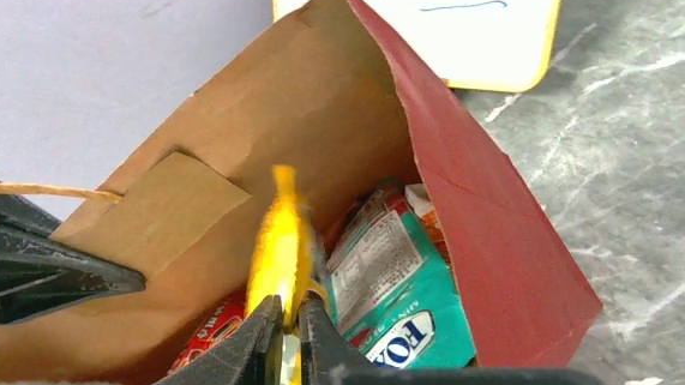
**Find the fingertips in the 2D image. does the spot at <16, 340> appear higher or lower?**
lower

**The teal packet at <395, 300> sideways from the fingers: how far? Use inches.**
right 1.4

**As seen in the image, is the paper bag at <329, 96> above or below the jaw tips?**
above

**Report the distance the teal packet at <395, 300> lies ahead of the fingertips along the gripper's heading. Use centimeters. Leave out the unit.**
2.0

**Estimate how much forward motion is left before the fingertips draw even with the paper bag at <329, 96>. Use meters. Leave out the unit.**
0.074

